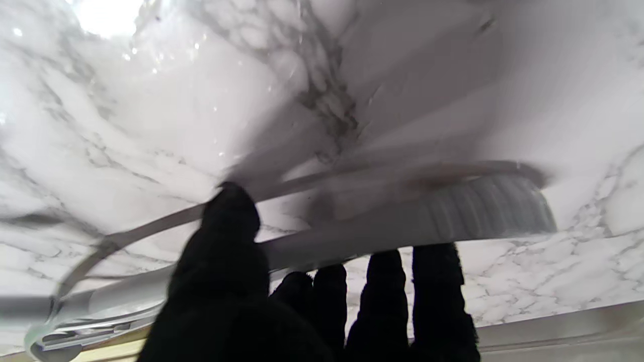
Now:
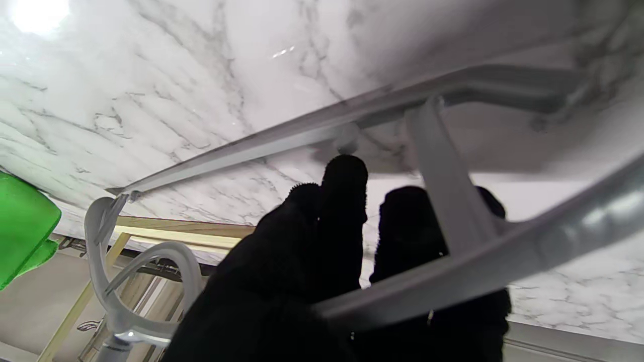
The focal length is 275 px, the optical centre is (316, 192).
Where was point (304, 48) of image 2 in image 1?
[81, 145]
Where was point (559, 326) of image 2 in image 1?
[507, 318]
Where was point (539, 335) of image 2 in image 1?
[499, 333]
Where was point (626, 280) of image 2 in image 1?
[513, 261]
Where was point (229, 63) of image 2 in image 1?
[22, 172]
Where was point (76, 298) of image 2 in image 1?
out of view
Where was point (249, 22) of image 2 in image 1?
[16, 135]
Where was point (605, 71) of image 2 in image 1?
[332, 108]
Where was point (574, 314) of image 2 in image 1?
[507, 304]
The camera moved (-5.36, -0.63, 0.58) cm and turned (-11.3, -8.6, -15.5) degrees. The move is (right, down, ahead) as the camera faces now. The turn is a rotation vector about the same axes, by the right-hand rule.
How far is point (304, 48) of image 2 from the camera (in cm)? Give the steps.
In image 1: (81, 145)
Lens distortion: small
Without the rotation = (81, 145) rotated by (11.3, 8.6, 15.5) degrees = (157, 40)
Shift in x = 157 - 304 = -147 px
Pixels from centre = 157 - 316 = -159 px
Depth = (focal length * move right - pixels from centre * move ahead) / shift = (275 * (-5.36) - (-159) * 0.58) / (-147) = (-1474 - (-92.22)) / (-147) = -1381.78 / (-147) = 9.4 cm
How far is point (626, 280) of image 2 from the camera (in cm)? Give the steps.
In image 1: (513, 261)
Lens distortion: too large to triangulate
Depth ≈ 18.9 cm
